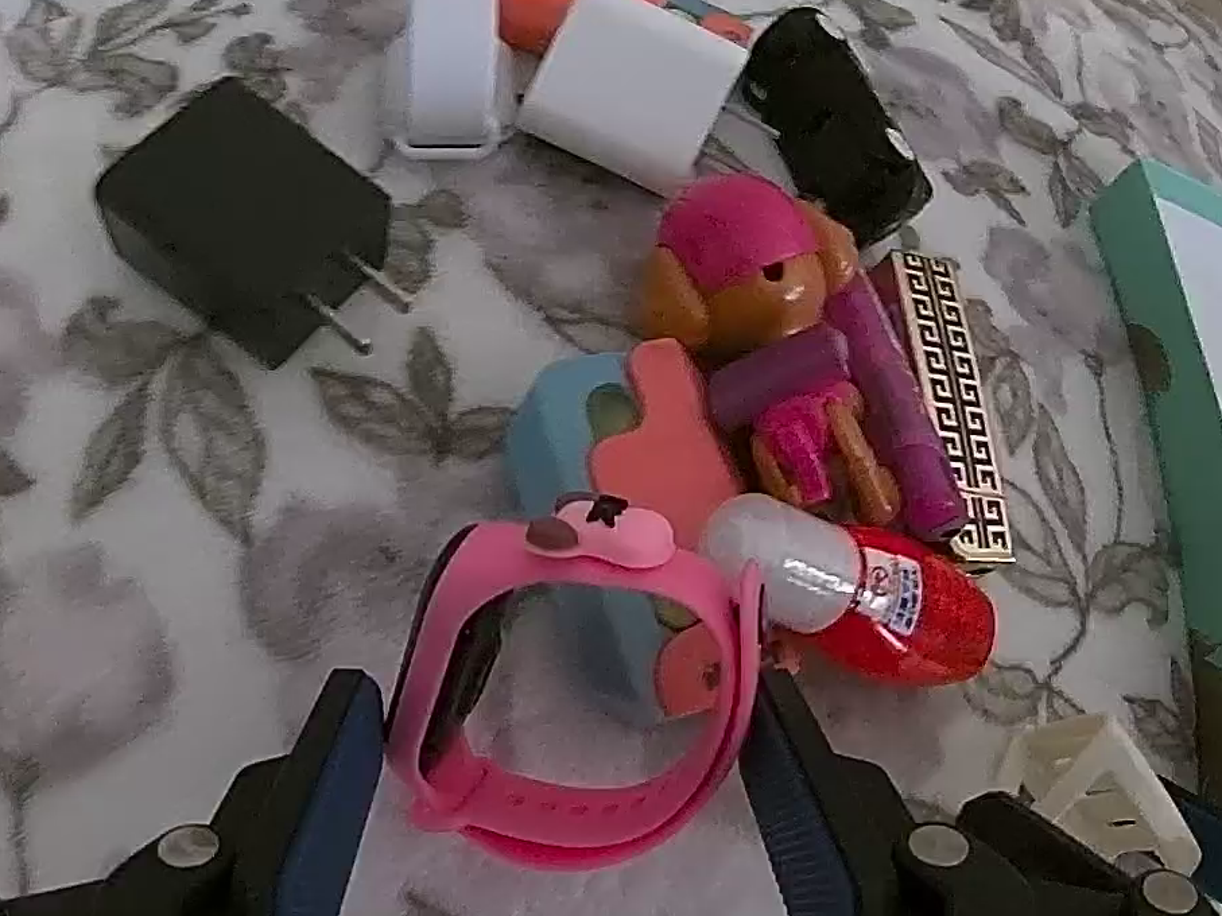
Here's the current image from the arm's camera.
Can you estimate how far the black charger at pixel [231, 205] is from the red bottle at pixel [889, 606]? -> 5.7 inches
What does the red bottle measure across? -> 0.9 inches
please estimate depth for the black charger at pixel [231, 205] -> 5.8 inches
